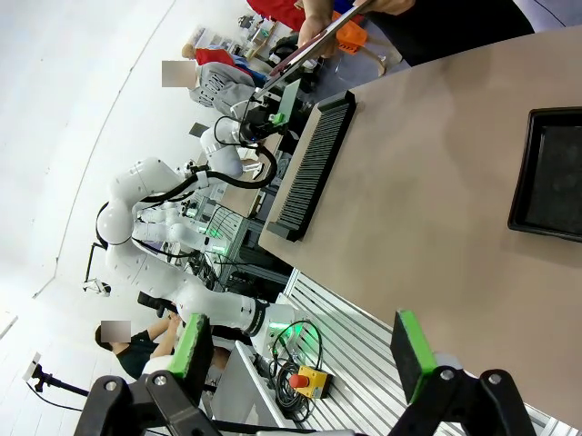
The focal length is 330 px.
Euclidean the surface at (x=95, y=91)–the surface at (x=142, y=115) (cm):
91
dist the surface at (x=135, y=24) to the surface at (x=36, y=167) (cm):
276
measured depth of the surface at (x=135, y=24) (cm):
416
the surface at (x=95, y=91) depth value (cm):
417
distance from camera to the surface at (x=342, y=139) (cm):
93
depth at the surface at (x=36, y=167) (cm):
399
